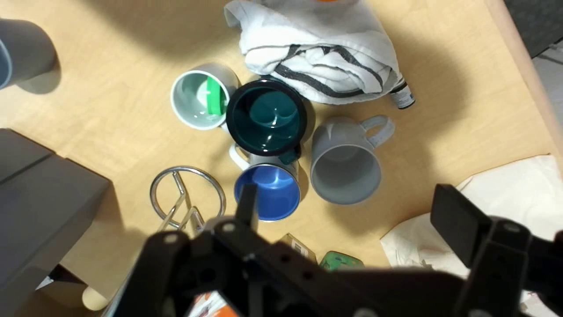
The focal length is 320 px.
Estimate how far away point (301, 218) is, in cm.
58.9
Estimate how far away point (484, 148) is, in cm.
51.7
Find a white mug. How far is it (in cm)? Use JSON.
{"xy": [191, 99], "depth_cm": 45.8}
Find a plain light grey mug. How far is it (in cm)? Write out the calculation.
Position in the image: (345, 169)
Opposite edges: (335, 204), (356, 122)
Span in the image = √((356 − 335)² + (204 − 122)²) = 85 px
Actual span ≈ 12.3 cm
Distance = focal length × actual span / span in the image = 320 × 12.3 / 85 = 46.3 cm
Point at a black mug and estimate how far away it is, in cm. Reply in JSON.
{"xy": [266, 116], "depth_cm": 47.9}
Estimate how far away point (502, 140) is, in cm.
51.0
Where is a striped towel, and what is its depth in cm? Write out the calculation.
Position in the image: (316, 53)
Opposite edges: (242, 54), (396, 54)
Span in the image = 396 − 242 = 154 px
Actual span ≈ 18.7 cm
Distance = focal length × actual span / span in the image = 320 × 18.7 / 154 = 38.9 cm
